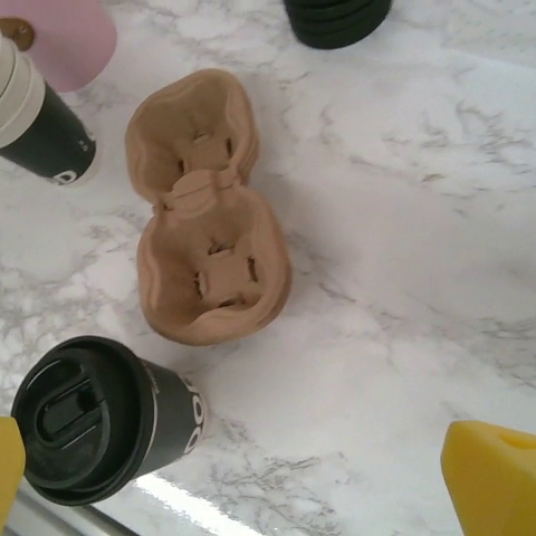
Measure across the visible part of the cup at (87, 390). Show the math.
Physical span ≈ 8.3 cm
Endpoints: (62, 343), (136, 477)
Span in pixels = √((136 - 62)² + (477 - 343)²) = 153 px
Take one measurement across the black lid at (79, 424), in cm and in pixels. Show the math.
Physical span ≈ 7.6 cm
Endpoints: (62, 345), (94, 488)
Span in pixels = √((94 - 62)² + (488 - 345)²) = 147 px
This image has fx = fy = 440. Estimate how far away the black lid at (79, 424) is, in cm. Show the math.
Distance = focal length · physical span / span in pixels = 440 · 7.6 / 147 = 22.7 cm
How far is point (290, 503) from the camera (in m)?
0.287
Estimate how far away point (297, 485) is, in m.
0.289
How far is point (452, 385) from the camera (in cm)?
27.2
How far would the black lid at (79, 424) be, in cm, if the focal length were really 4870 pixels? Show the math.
Distance = focal length · physical span / span in pixels = 4870 · 7.6 / 147 = 251.8 cm
